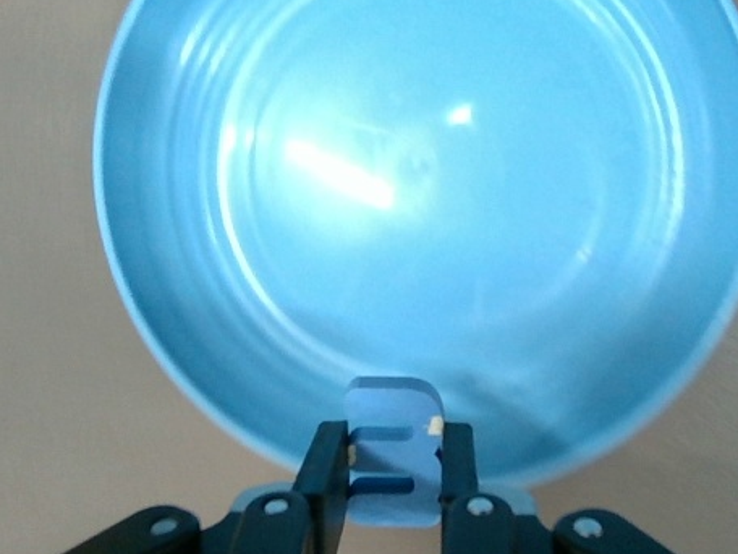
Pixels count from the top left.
is pixel (94, 452) nearer to camera compared to pixel (654, 256) -> no
What's the depth of pixel (646, 381) in this frame (inches)? Tell me briefly. -> Maybe 7.1 inches.
Do you think pixel (62, 357) or pixel (487, 49) is closer to the camera? Tell me briefly. -> Should be pixel (487, 49).
What's the range from the camera to pixel (322, 157) (inches)? Tell me briefly. -> Maybe 8.2 inches.
